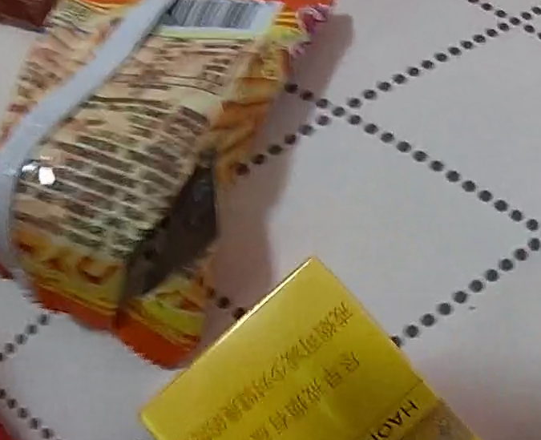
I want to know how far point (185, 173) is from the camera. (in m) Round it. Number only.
0.10
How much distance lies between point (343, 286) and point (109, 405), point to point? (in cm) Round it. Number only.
7
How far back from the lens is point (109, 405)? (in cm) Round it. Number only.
12
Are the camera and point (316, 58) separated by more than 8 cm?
yep
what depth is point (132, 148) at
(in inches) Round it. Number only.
4
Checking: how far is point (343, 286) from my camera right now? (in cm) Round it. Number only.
10
